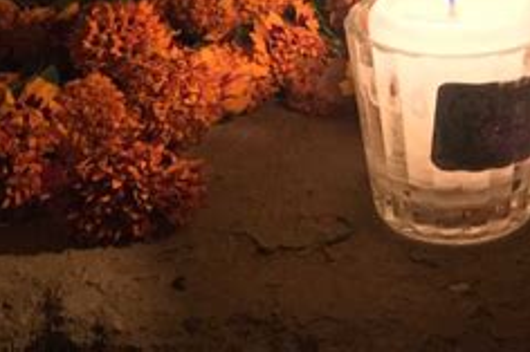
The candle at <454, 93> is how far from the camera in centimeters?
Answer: 57.6 cm
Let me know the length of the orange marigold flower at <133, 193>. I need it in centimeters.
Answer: 4.4 cm
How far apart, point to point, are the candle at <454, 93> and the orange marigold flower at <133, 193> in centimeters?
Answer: 10.6 cm
